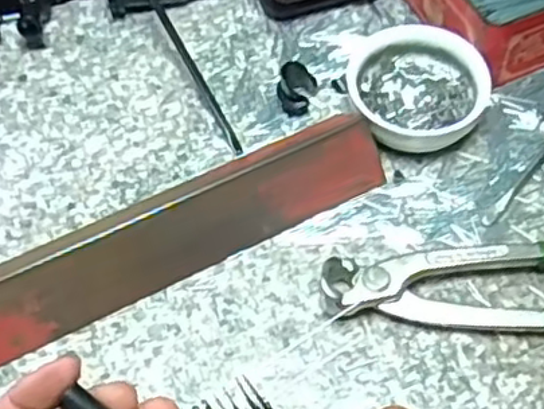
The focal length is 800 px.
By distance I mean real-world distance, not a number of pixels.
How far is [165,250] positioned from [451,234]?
0.140m

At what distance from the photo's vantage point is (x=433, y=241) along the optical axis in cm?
38.9

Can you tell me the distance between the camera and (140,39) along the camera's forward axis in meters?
0.471

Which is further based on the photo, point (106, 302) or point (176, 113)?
point (176, 113)

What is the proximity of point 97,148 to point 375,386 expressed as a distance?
193mm

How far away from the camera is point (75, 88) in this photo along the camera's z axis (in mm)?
452

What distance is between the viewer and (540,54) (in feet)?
1.416

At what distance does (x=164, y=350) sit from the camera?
0.361m

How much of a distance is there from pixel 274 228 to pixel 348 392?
0.296 feet

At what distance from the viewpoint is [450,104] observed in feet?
1.376

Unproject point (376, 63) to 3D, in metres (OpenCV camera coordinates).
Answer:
(0.058, -0.076, 0.437)

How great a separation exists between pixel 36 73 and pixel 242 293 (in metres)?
0.184

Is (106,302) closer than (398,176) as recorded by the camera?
Yes

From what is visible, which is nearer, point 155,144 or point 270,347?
point 270,347

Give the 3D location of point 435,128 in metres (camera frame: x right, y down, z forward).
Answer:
(0.084, -0.039, 0.407)

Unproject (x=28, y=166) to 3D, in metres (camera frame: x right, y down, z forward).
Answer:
(-0.126, -0.019, 0.422)

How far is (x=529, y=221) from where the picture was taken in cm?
39.3

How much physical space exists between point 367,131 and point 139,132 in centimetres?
12.3

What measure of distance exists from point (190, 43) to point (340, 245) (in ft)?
0.524

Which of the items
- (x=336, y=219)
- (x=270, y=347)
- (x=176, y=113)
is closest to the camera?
(x=270, y=347)

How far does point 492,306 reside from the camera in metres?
0.368

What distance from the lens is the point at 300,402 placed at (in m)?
0.345

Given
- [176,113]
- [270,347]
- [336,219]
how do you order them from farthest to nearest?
1. [176,113]
2. [336,219]
3. [270,347]
